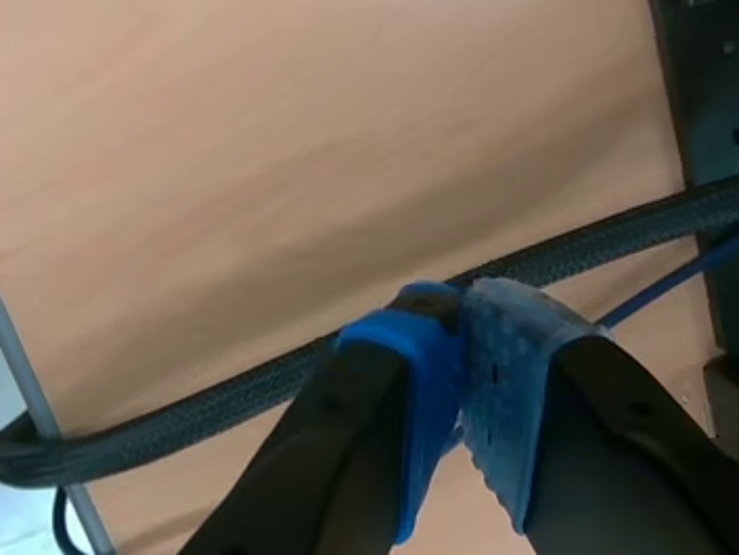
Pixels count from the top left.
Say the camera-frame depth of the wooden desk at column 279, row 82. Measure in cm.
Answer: I'd say 26.3 cm.
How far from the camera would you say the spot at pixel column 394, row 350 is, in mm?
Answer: Maybe 104 mm.
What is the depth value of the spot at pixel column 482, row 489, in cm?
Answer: Maybe 30.6 cm.
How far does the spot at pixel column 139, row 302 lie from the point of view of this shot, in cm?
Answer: I'd estimate 27.3 cm.
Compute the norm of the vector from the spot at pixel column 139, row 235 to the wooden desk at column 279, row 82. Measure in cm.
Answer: Best guess: 6.7 cm.
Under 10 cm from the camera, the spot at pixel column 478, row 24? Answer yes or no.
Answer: no
